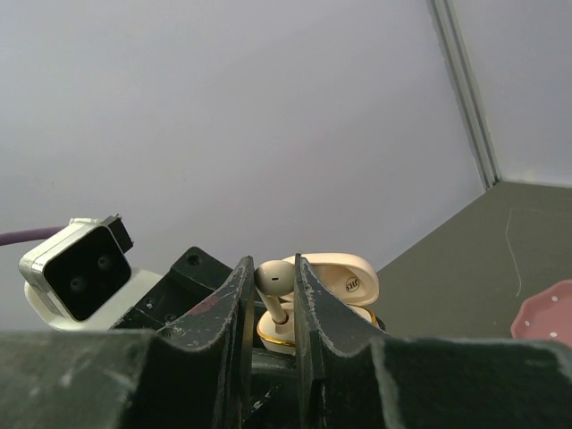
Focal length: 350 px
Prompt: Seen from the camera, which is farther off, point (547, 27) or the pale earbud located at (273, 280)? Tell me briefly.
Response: Point (547, 27) is the farther one.

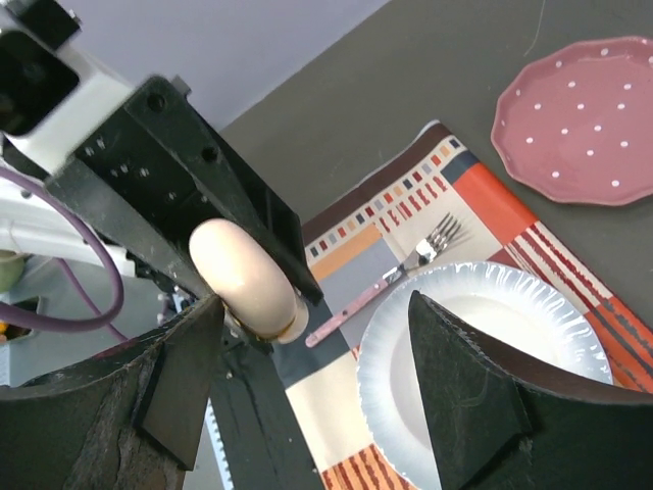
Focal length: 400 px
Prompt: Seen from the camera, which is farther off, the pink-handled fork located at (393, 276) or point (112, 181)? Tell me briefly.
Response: The pink-handled fork located at (393, 276) is the farther one.

